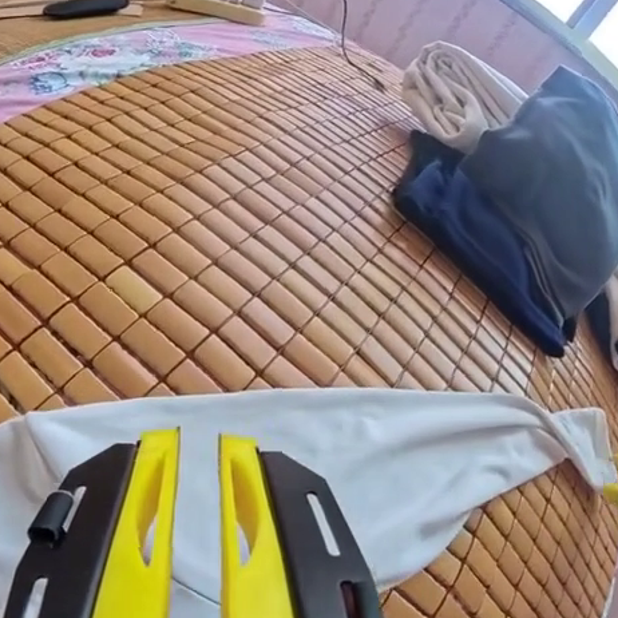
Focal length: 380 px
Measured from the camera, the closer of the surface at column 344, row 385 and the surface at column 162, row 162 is the surface at column 344, row 385.
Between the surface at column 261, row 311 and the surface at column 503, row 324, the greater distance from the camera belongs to the surface at column 503, row 324.
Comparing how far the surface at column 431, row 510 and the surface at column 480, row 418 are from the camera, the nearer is the surface at column 431, row 510.
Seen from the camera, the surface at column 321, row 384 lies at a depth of 27.6 cm.
